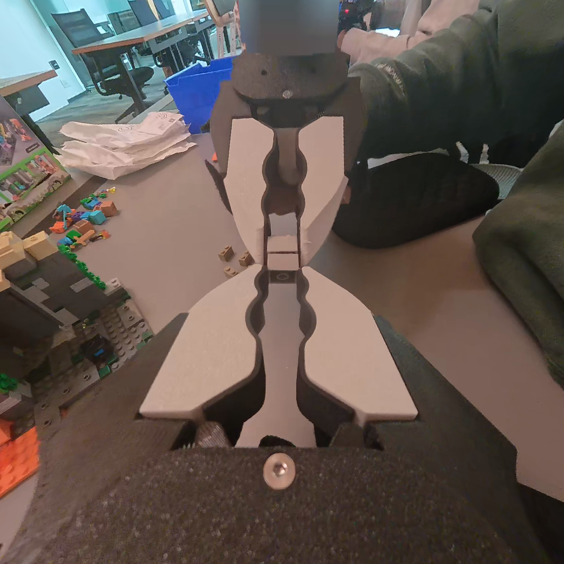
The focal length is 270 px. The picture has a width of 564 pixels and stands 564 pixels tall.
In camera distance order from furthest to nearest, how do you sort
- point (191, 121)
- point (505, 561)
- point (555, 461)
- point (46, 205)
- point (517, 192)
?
point (191, 121), point (46, 205), point (517, 192), point (555, 461), point (505, 561)

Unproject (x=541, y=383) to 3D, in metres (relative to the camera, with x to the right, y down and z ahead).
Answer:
(0.166, 0.065, 0.166)

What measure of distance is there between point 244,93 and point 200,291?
174 mm

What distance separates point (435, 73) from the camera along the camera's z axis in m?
0.250

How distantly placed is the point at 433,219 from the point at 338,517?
11.09 inches

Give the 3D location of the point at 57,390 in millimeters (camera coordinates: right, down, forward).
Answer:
(-181, 87, 214)

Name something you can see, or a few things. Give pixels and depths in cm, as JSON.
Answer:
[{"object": "small grey brick", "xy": [283, 262], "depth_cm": 13.7}]

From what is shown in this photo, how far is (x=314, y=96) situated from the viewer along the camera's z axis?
0.160 meters

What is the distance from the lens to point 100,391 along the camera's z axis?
0.066 m

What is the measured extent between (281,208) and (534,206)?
0.189 m

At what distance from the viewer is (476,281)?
0.741ft

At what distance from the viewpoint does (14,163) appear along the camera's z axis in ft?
1.456

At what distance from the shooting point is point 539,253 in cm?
17.2

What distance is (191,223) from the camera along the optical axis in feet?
1.171

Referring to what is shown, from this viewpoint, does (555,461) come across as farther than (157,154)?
No

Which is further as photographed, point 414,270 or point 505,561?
point 414,270

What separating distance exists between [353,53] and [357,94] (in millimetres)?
750

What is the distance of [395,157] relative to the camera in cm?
38.2
